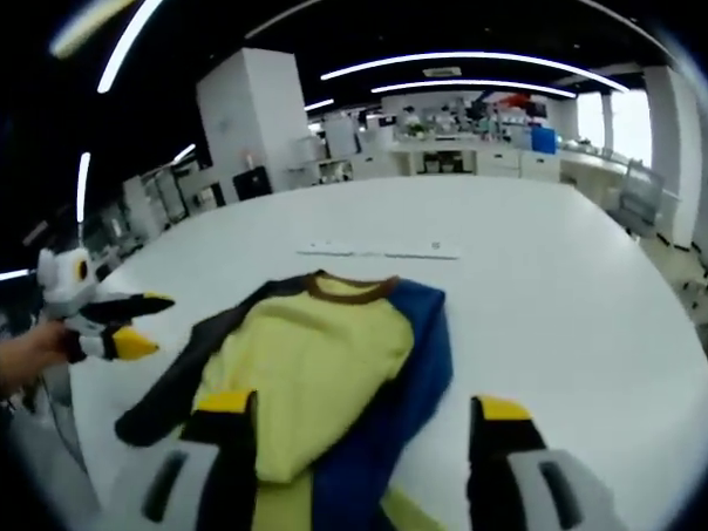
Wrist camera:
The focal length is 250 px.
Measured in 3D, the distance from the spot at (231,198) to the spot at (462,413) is 350.5 cm.
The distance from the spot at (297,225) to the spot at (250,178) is 233.4 cm.
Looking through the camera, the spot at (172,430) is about 16.3 cm away.
